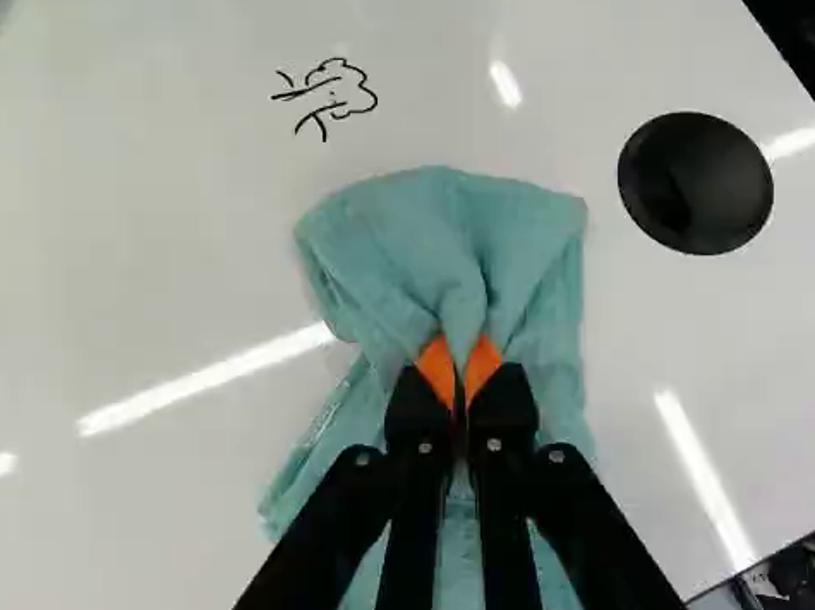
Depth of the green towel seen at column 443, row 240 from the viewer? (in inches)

I'd estimate 7.8 inches.

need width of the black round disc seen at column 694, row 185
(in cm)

Just about 9.1 centimeters.

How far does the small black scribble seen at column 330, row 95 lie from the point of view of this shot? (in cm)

It's about 25.5 centimeters away.

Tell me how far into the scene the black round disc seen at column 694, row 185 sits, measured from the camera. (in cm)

The depth is 23.8 centimeters.

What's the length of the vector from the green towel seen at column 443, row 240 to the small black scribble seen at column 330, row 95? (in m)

Approximately 0.134 meters.

